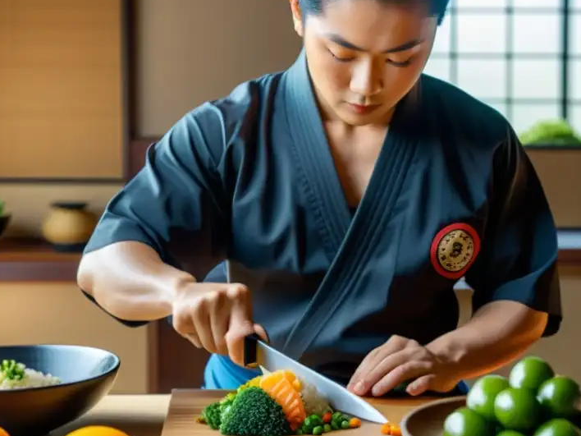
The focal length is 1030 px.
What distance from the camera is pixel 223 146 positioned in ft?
6.22

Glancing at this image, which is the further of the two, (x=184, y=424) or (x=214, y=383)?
(x=214, y=383)

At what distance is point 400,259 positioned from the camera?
1829 millimetres

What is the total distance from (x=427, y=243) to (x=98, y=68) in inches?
130

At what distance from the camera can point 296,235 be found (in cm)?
185

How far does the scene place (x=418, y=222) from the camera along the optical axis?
1.84 m

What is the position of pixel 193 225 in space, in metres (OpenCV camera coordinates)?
(-0.18, 0.01, 1.86)

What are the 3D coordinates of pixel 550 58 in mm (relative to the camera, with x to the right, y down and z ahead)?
(1485, -910, 5841)

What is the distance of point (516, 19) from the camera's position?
580 centimetres

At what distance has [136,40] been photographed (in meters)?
4.80

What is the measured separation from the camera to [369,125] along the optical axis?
76.1 inches

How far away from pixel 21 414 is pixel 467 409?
620 millimetres

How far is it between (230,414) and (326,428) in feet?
0.46

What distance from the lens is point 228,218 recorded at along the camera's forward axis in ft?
6.39

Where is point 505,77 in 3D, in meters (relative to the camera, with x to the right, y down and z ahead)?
(1.22, -0.80, 5.83)

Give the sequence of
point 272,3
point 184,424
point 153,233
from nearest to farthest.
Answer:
point 184,424 < point 153,233 < point 272,3

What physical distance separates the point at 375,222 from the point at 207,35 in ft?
10.2

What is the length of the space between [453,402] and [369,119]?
1.71 feet

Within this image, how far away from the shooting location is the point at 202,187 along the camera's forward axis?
1.88 metres

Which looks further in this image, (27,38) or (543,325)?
(27,38)

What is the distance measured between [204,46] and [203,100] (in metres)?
0.25

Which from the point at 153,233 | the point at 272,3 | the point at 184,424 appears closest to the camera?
the point at 184,424

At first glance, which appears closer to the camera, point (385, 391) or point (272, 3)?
point (385, 391)
